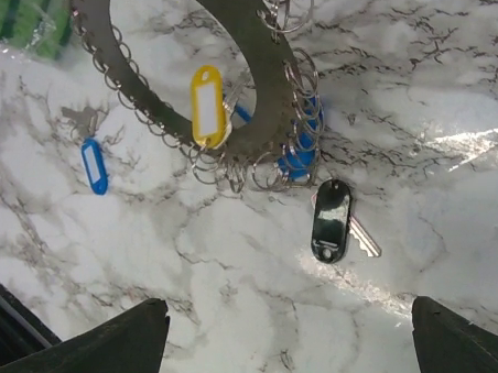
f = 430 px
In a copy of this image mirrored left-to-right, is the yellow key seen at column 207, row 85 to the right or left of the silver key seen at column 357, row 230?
right
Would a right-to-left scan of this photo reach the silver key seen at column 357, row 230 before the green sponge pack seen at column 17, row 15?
yes
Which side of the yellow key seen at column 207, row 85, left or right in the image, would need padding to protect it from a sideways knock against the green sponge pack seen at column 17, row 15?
left
